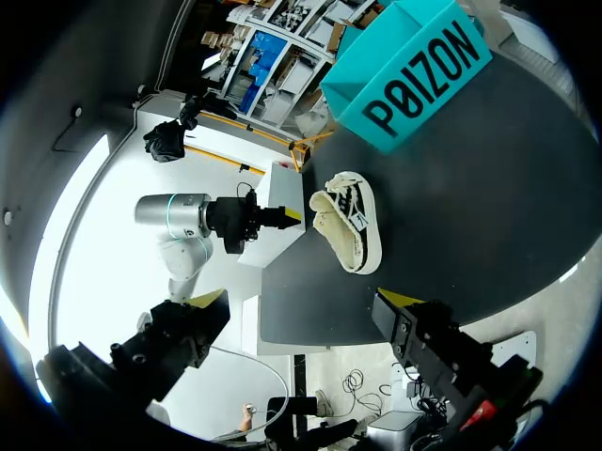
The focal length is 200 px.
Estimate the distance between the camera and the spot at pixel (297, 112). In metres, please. 2.4 m
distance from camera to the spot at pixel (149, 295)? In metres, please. 1.2 m
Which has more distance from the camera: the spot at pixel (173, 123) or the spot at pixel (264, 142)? The spot at pixel (264, 142)
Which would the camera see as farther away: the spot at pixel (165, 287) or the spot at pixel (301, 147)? The spot at pixel (301, 147)
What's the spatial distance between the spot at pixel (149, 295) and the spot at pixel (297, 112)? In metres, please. 2.7 m
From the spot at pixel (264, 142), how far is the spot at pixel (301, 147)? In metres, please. 0.5 m
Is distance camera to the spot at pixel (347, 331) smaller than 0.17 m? Nope
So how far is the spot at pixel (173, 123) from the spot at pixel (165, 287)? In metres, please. 1.4 m
